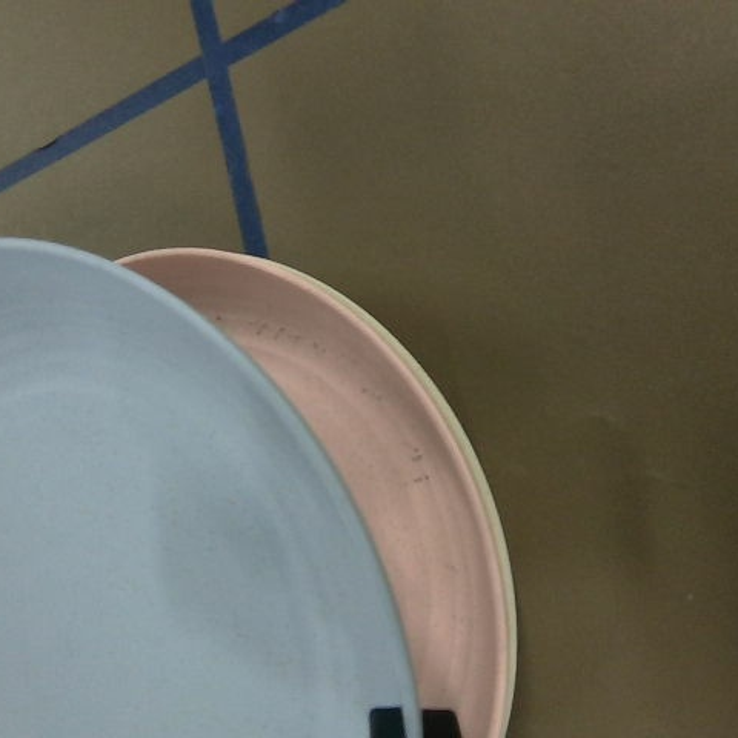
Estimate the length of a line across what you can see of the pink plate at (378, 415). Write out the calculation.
Physical size ≈ 15.5 cm
Opposite edges: (228, 252), (514, 673)
Size in pixels = √((514 - 228)² + (673 - 252)²) = 509 px
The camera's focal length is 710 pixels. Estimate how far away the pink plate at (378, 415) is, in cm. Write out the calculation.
Depth = focal length × physical size / size in pixels = 710 × 15.5 / 509 = 21.6 cm
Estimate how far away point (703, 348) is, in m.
0.200
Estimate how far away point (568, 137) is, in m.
0.215
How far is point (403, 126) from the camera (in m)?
0.239
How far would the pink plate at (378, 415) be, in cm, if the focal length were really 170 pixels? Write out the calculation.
Depth = focal length × physical size / size in pixels = 170 × 15.5 / 509 = 5.2 cm
